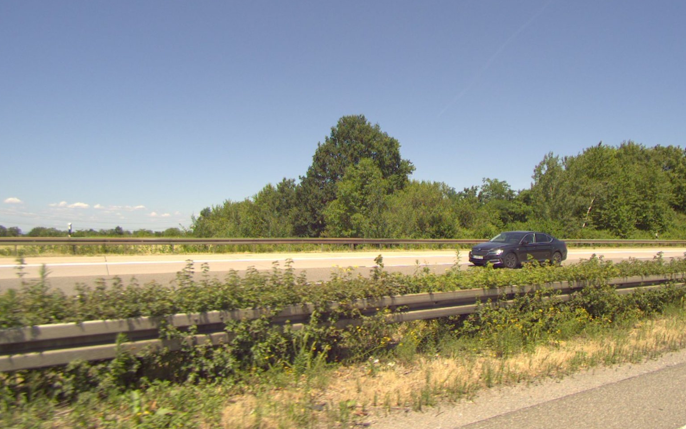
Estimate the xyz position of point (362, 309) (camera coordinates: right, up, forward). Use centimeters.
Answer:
(21, -96, 463)

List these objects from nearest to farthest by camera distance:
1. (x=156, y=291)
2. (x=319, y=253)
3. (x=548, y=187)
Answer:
(x=156, y=291) → (x=319, y=253) → (x=548, y=187)

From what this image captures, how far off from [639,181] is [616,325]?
55.1m

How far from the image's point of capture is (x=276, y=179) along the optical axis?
74.6 m

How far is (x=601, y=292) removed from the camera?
6.32 meters

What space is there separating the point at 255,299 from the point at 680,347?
540 cm

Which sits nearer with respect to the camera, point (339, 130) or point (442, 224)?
point (442, 224)

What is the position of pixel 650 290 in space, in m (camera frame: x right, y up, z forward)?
(5.26, -1.25, 7.36)

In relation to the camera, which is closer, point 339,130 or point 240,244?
point 240,244

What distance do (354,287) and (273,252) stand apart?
16806 millimetres

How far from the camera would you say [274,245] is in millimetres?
25649

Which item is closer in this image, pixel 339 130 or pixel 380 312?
pixel 380 312

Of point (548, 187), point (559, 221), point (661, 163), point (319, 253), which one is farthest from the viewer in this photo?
point (661, 163)

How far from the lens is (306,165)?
61.6 metres

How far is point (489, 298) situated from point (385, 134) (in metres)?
59.7

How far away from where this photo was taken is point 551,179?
4832cm

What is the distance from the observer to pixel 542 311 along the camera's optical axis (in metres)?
5.80

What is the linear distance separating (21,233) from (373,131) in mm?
47837

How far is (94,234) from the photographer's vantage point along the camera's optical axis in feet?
62.8

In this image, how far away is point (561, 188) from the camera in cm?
4196

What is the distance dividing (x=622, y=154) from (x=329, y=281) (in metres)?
68.3

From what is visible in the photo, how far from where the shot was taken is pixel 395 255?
68.7 ft

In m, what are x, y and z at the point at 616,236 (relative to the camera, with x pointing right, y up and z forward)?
(24.85, -1.93, 39.20)
